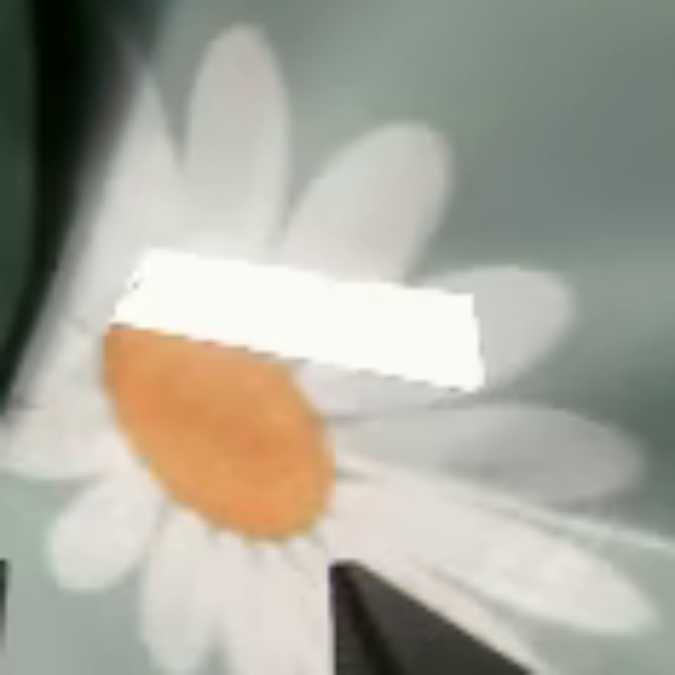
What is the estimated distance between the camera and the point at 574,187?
5.86 inches

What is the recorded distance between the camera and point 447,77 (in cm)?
14.9

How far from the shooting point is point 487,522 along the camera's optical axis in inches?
7.28

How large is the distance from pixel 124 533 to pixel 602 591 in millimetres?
91

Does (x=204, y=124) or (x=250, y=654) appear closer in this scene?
(x=204, y=124)

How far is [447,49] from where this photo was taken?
5.80 inches

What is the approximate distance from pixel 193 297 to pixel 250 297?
11 mm

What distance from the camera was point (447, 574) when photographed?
0.20 metres

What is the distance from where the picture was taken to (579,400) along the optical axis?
0.541ft

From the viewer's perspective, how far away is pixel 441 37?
147mm

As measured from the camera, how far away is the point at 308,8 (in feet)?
0.50

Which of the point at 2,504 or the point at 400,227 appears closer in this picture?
the point at 400,227

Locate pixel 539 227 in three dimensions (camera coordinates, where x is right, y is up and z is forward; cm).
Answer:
(2.3, 1.2, 15.4)

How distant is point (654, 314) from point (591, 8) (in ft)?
0.12

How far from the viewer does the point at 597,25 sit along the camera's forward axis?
13.7 cm

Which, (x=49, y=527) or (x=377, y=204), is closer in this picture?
(x=377, y=204)

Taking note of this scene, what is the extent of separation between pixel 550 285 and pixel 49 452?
11.2cm

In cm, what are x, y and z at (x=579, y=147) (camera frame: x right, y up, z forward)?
(2.5, 2.0, 14.6)

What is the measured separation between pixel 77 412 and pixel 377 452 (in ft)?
0.20

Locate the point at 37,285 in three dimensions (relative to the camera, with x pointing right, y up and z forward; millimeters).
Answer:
(-48, 8, 209)

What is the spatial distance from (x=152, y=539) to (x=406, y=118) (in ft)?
0.35
